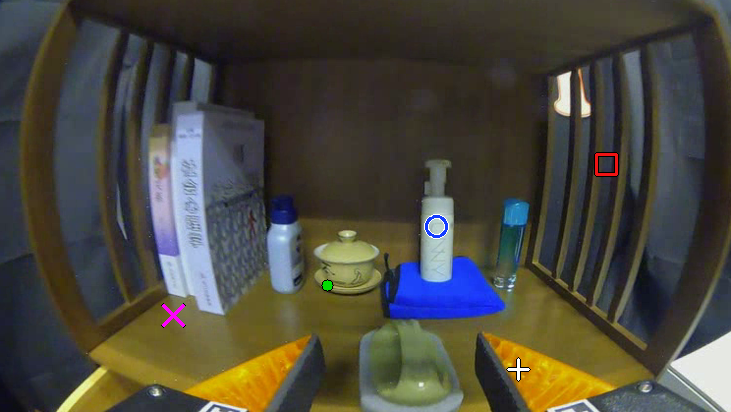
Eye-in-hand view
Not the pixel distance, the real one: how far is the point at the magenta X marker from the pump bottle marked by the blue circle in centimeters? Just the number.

34.6

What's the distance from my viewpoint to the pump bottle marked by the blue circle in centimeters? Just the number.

39.7

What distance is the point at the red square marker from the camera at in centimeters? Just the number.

30.7

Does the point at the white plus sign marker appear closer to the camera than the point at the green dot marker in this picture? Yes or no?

yes

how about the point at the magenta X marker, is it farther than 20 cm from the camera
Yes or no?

yes

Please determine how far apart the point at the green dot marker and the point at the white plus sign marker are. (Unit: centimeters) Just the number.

30.9

